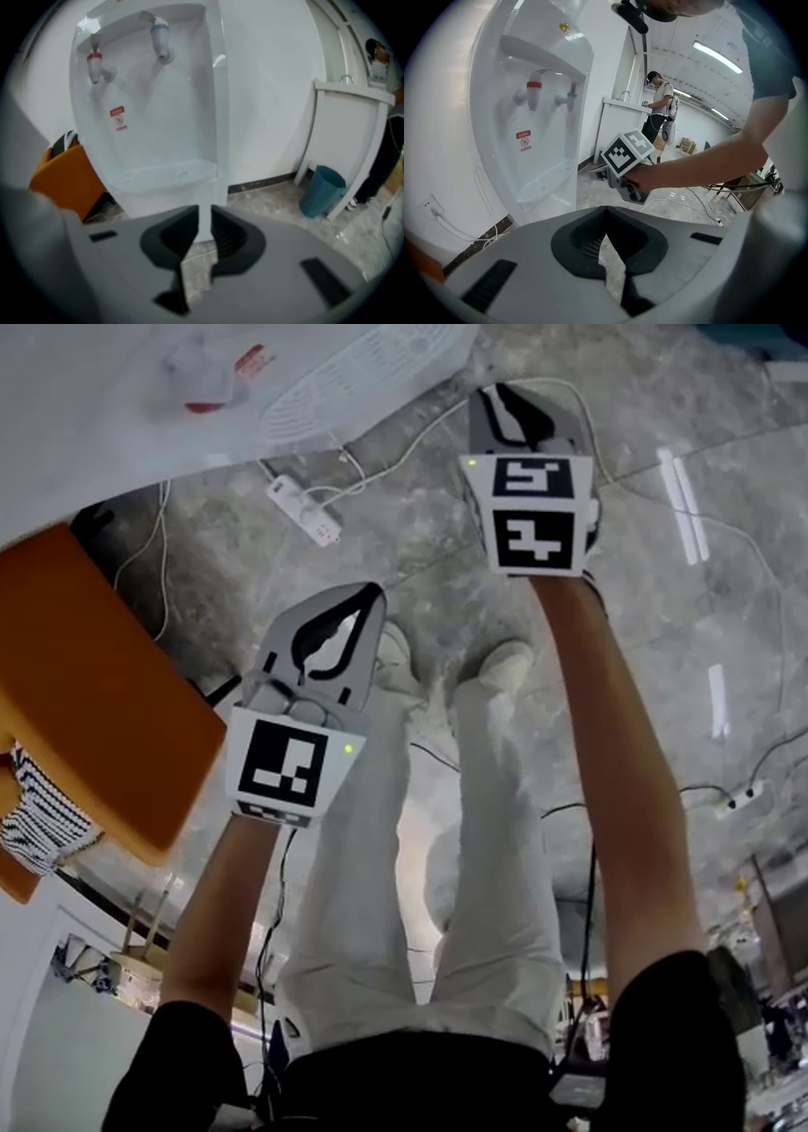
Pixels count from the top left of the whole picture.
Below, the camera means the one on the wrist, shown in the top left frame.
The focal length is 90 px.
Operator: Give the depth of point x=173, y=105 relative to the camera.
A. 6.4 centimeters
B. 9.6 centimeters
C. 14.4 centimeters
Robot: C.
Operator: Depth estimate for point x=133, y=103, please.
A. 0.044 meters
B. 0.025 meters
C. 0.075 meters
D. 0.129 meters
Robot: D.
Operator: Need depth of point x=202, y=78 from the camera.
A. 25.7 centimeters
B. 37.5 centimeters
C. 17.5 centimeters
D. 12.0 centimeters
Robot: D.
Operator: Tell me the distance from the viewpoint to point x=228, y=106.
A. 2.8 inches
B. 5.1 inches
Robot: B.
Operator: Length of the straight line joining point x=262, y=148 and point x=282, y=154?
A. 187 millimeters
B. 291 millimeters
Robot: A.
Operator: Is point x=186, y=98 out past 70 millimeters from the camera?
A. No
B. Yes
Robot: B.
